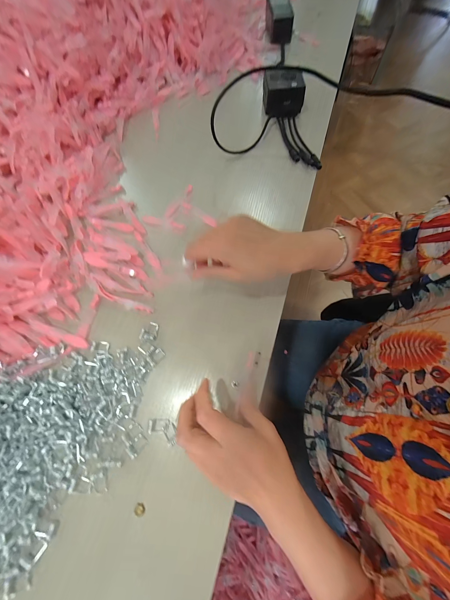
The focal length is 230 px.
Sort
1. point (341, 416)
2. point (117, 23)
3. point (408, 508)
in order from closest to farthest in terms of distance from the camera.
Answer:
1. point (408, 508)
2. point (341, 416)
3. point (117, 23)

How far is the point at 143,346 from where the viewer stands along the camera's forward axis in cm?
31.3

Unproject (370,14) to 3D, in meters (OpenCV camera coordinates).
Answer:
(1.094, -2.130, 1.695)

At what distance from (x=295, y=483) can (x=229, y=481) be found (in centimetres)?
6.6

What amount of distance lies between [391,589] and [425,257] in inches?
13.04

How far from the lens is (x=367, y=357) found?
0.270m

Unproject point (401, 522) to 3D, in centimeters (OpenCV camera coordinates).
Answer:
(14.7, 18.5, 17.6)

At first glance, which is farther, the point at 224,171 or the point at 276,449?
the point at 224,171

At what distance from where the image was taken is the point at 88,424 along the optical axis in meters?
0.278

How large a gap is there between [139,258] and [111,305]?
3.20 inches

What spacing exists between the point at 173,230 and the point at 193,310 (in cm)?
14.4

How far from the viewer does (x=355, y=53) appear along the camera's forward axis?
5.129ft

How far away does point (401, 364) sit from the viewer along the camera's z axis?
0.222m

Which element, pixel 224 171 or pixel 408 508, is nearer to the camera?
pixel 408 508

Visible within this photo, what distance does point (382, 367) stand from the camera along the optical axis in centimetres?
24.1

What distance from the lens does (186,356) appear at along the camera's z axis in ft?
1.007

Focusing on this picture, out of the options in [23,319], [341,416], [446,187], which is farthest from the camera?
[446,187]

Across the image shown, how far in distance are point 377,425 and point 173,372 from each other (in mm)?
240

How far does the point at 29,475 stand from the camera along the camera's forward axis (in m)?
0.262

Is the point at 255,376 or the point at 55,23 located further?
the point at 55,23

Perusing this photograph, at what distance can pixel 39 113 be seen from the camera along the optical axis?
0.436 meters

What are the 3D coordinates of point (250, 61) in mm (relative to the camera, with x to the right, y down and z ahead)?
(63, -561, 552)

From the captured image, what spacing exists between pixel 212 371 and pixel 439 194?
1.833m
